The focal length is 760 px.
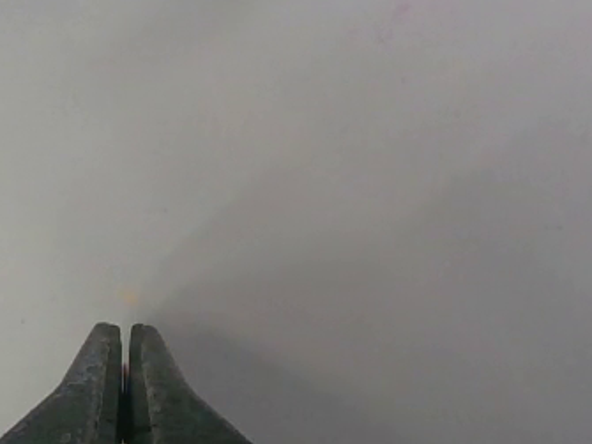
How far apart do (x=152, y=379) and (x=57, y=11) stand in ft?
0.370

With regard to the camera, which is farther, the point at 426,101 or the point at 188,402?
the point at 426,101

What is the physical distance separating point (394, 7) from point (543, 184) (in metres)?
0.055

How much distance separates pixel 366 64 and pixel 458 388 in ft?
0.256

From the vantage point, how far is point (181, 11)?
18.8cm

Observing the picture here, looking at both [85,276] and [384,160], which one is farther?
[384,160]

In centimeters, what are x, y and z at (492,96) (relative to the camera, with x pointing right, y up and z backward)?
(4.5, 2.9, -19.4)

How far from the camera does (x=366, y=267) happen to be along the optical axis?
0.174 m

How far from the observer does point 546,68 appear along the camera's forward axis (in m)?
0.200

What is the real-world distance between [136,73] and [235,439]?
0.114 metres

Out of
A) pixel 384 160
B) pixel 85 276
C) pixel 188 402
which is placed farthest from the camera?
pixel 384 160

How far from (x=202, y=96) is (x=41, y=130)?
1.53 inches

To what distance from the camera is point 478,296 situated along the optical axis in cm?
17.6

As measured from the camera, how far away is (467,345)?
0.172m

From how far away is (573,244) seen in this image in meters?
0.185

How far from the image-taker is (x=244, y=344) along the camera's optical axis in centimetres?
16.3

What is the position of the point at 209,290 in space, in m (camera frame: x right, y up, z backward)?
(-0.019, -0.015, -0.166)

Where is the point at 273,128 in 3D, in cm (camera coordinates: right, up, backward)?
(-0.6, 2.2, -18.1)

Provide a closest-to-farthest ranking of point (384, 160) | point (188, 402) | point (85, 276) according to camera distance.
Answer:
point (188, 402)
point (85, 276)
point (384, 160)

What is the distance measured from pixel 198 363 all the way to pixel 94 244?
0.035 metres

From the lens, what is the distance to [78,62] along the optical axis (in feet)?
0.586

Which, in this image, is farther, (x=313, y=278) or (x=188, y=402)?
(x=313, y=278)

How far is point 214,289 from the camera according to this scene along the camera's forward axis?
166 millimetres
